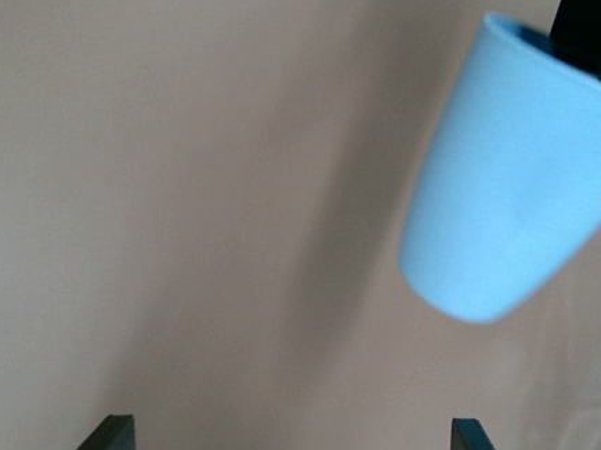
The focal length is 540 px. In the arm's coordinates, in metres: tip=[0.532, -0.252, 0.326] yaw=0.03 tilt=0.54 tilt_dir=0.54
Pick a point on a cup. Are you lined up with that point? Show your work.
Cup: pixel (533, 170)
Where the gripper would land: (136, 358)
Gap right in the picture ≈ 0.144 m
Gap up in the picture ≈ 0.105 m
Picture right, in the arm's axes = (cos(yaw), sin(yaw)) = (cos(0.03), sin(0.03)) = (1.000, 0.030)
Picture up, in the arm's axes = (-sin(yaw), cos(yaw)) = (-0.030, 1.000)
Move = gap right × picture right + gap up × picture up = 0.144 × (1.000, 0.030) + 0.105 × (-0.030, 1.000) = (0.141, 0.109) m
New position = tip + move = (0.532, -0.252) + (0.141, 0.109) = (0.673, -0.143) m
Distance to move = √(0.141² + 0.109²) = 0.178 m
Lined up (within 0.02 m)? 0.178 ≥ 0.02, so no
